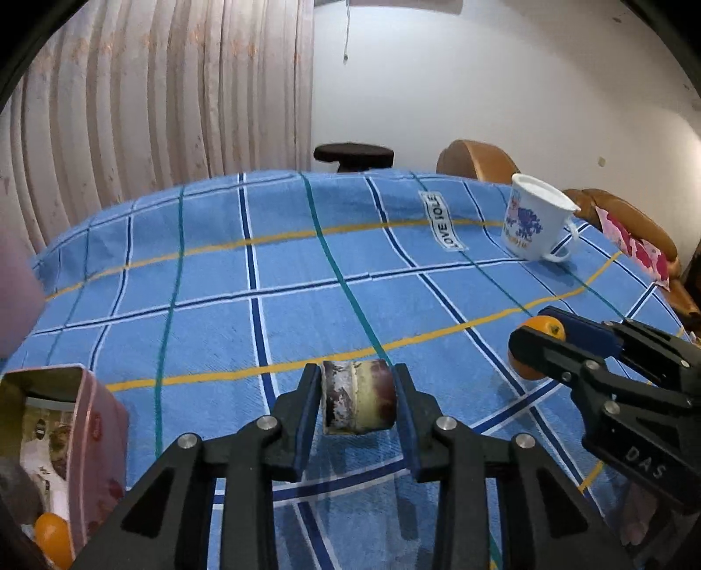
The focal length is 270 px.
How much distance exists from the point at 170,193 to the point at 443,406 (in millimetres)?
365

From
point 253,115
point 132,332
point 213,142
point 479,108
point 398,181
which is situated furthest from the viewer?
point 479,108

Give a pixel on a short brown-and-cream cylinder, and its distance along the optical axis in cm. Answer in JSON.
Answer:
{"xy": [358, 397], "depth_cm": 10.0}

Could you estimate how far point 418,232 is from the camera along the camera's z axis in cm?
31.1

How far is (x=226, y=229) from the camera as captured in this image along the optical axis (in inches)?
10.49

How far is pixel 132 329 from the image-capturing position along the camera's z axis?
0.174 meters

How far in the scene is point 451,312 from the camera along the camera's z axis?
0.703 feet

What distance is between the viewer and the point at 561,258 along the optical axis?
0.275 m

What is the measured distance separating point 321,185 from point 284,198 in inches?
1.77

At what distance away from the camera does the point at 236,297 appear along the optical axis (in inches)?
8.38

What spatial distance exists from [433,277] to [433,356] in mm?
98

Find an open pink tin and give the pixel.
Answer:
[66, 443]

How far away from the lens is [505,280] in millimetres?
258

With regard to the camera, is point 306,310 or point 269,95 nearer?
point 306,310

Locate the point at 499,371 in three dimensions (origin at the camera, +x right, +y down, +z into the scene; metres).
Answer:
(0.105, 0.050, 0.167)

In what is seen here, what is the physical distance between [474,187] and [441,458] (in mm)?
393

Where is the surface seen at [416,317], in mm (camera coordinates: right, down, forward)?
(51, 12, 208)

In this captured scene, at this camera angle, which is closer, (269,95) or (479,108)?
(269,95)

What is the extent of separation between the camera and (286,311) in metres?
0.204
